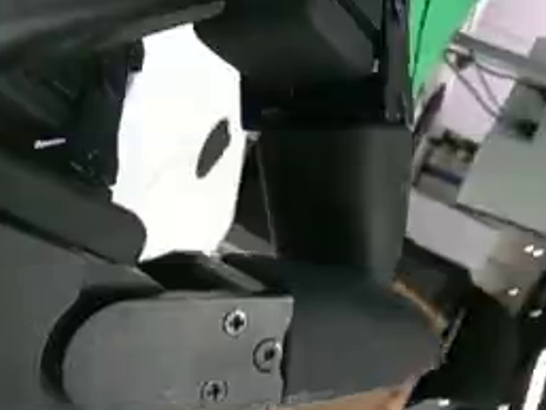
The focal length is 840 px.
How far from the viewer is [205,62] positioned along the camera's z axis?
65.2cm

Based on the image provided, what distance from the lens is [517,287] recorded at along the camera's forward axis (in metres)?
6.90

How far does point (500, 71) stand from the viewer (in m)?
1.54

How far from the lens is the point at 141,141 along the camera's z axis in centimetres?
59.5

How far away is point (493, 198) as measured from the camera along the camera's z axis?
1.38m

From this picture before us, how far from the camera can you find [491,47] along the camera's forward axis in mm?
1523

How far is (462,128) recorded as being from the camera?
249.3 cm

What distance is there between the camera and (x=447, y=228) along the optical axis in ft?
23.36

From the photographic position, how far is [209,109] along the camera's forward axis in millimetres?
706
